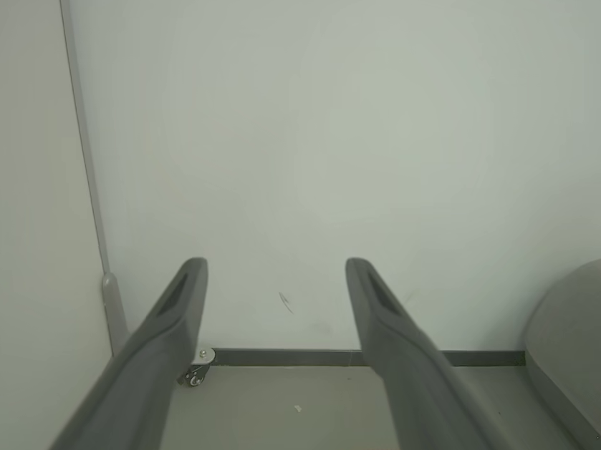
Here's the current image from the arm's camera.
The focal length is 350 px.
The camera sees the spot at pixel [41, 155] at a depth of 0.424 m.
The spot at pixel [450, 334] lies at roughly 0.787 m from the camera.
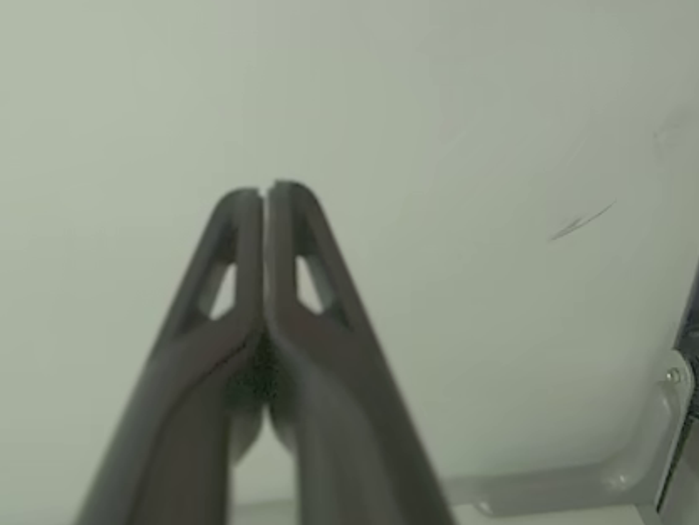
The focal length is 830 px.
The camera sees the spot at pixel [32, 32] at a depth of 0.540 m.
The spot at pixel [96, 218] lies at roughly 0.653 m from the camera.
